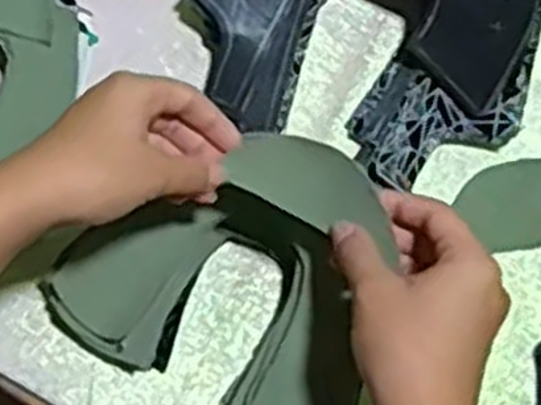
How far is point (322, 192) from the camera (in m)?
0.49
